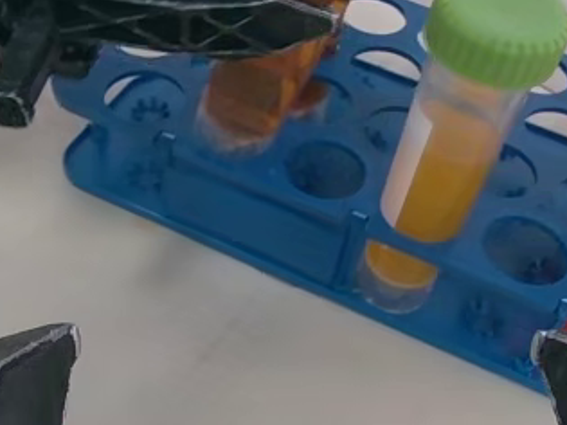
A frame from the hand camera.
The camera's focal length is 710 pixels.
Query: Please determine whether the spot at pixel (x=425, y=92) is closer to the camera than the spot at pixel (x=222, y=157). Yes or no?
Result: Yes.
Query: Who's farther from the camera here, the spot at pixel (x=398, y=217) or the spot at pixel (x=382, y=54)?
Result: The spot at pixel (x=382, y=54).
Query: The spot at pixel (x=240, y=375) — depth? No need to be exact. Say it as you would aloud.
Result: Twenty-five centimetres.
